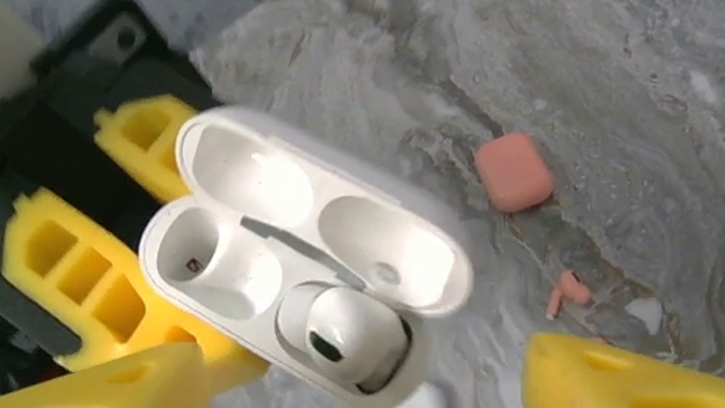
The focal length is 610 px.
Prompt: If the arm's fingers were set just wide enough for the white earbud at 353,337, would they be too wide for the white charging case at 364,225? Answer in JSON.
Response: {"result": "no"}

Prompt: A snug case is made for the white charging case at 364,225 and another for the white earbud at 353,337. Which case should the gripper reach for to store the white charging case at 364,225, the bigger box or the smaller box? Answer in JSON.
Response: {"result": "the bigger box"}

